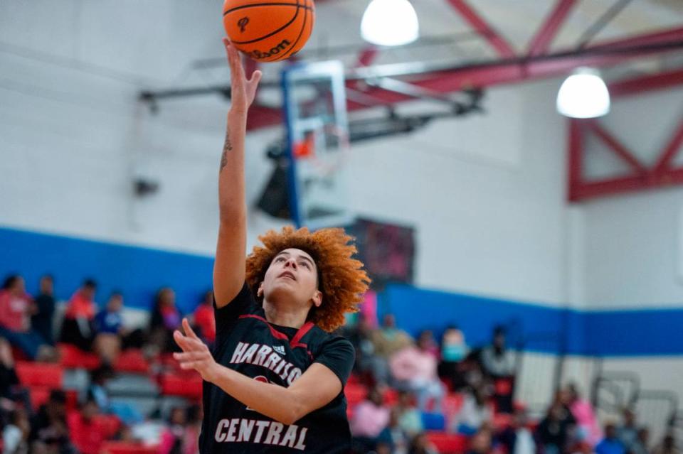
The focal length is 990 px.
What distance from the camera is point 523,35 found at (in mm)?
17453

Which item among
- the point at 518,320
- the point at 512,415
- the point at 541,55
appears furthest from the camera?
the point at 518,320

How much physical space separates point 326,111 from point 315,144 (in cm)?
52

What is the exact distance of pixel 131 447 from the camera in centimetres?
1045

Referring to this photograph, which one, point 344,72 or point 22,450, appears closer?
point 22,450

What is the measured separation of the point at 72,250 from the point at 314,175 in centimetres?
343

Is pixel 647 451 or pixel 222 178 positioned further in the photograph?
pixel 647 451

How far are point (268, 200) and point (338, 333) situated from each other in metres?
10.1

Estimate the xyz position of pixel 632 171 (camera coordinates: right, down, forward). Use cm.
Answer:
(592, -113, 2022)

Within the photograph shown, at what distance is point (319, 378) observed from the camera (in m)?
3.32

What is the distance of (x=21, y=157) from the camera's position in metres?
12.8

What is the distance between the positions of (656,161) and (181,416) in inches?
486

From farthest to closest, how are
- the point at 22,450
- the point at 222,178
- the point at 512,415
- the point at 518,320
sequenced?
the point at 518,320, the point at 512,415, the point at 22,450, the point at 222,178

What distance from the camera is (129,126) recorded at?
13.9 meters

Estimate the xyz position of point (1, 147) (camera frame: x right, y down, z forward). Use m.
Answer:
(-4.30, -1.01, 12.57)

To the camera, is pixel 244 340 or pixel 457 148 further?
pixel 457 148

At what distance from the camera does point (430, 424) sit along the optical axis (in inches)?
565

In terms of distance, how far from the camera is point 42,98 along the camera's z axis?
13008mm

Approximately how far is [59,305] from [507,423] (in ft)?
22.3

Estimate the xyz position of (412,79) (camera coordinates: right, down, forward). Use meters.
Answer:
(1.08, -2.26, 15.15)

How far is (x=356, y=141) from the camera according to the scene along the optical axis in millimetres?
14133

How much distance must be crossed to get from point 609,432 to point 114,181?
875 cm

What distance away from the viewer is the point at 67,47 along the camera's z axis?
524 inches
